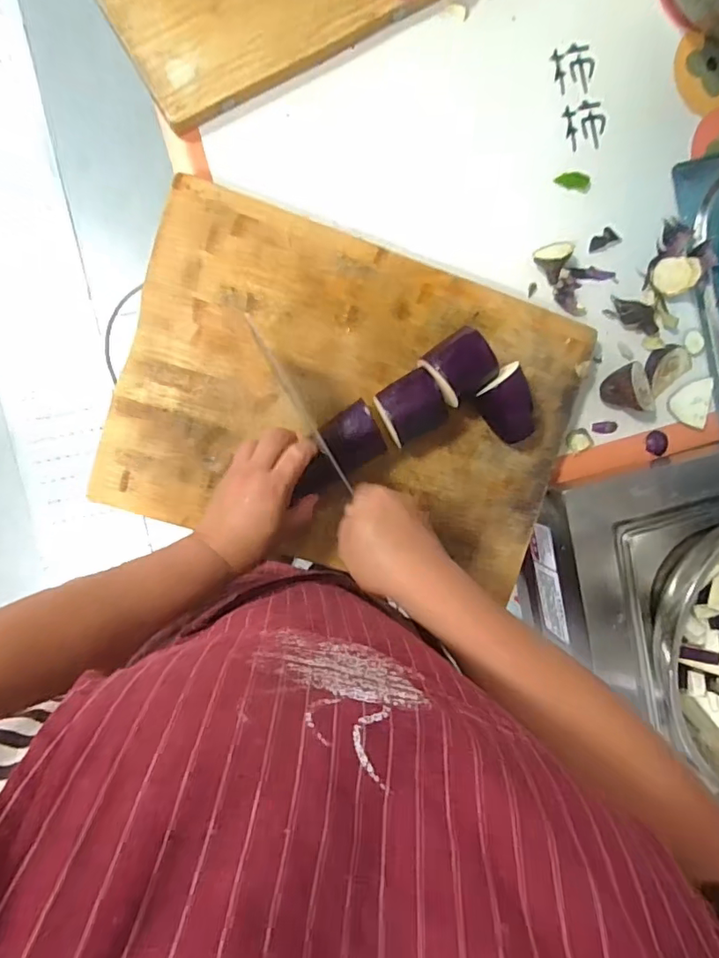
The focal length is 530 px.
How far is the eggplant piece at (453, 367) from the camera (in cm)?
50.9
